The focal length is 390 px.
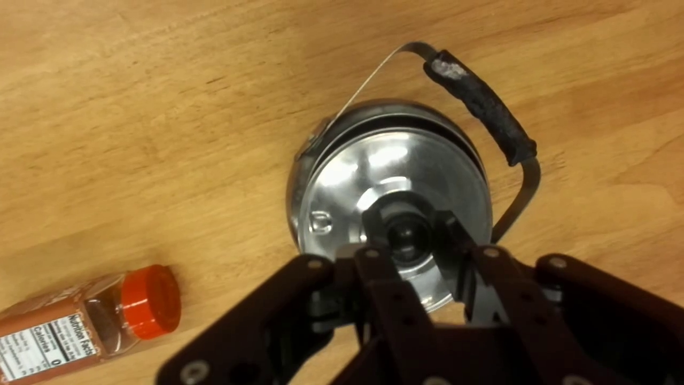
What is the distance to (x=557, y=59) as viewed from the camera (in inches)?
10.52

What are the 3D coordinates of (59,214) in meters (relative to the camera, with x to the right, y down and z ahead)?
(-0.185, 0.013, 0.256)

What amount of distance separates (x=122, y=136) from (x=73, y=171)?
0.039 metres

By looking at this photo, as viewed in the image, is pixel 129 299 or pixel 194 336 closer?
pixel 129 299

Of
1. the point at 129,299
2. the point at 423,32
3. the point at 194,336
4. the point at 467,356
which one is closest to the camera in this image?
the point at 467,356

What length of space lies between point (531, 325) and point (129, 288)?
22.7 cm

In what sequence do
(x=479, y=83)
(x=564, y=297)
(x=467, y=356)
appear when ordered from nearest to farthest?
(x=467, y=356), (x=564, y=297), (x=479, y=83)

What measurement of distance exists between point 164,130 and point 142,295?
103 mm

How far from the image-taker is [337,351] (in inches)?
12.03

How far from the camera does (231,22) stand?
0.243 m

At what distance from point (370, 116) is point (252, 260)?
0.482 feet

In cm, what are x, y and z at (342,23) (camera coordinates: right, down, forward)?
(0.0, -10.9, 24.9)

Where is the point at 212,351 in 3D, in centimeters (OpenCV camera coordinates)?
(-2.8, 3.4, 8.4)

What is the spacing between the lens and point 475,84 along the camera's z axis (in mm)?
197

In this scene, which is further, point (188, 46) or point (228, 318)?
point (188, 46)

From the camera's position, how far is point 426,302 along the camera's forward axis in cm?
18.0

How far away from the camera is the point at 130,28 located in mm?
238

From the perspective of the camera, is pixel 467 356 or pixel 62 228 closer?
pixel 467 356

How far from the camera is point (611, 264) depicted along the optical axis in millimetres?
301

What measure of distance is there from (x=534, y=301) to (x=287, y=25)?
0.709 feet

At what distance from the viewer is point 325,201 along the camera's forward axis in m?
0.177

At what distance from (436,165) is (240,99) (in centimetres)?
14.0

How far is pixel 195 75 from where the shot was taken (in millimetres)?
247
